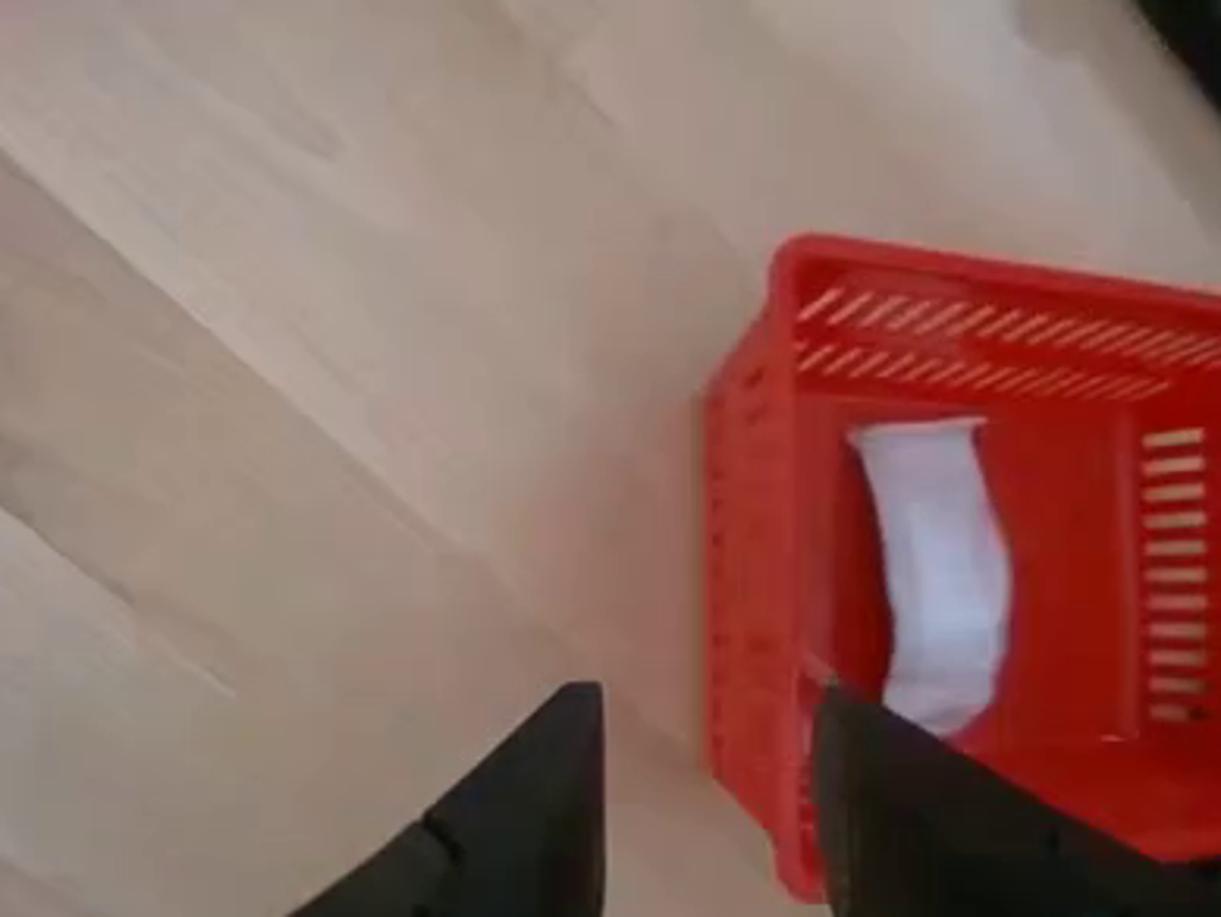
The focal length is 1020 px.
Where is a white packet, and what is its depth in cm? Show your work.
Location: (946, 569)
Opposite edges: (918, 426), (961, 728)
Size in the image = √((961 - 918)² + (728 - 426)²) = 305 px
Real size ≈ 7.0 cm
Distance = focal length · real size / size in the image = 1020 · 7.0 / 305 = 23.4 cm
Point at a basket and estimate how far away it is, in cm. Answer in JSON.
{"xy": [1178, 406], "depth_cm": 25.1}
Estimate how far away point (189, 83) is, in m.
0.197
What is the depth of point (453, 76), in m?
0.215
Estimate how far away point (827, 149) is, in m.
0.244
